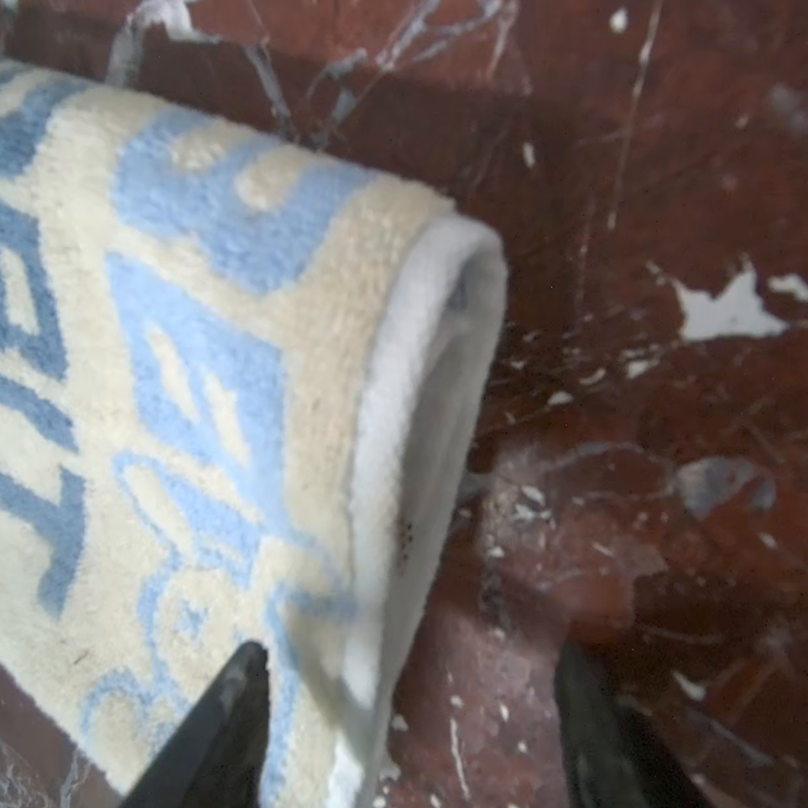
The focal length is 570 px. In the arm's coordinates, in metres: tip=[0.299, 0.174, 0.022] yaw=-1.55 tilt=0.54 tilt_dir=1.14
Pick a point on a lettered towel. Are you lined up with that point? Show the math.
Lettered towel: pixel (161, 325)
Going straight down, the gripper lands at: (404, 661)
Error right in the image ≈ -0.042 m
Error up in the image ≈ 0.052 m
Image right, in the arm's axes = (cos(yaw), sin(yaw)) = (cos(-1.55), sin(-1.55)) = (0.021, -1.000)
Image up, in the arm's axes = (-sin(yaw), cos(yaw)) = (1.000, 0.021)
Move = error right * image right + error up * image up = -0.042 * (0.021, -1.000) + 0.052 * (1.000, 0.021) = (0.051, 0.043) m
Goal = tip + move = (0.299, 0.174) + (0.051, 0.043) = (0.350, 0.217) m
Length of the move = sqrt(0.051^2 + 0.043^2) = 0.067 m
Lined up (within 0.02 m)? 0.067 >= 0.02, so no
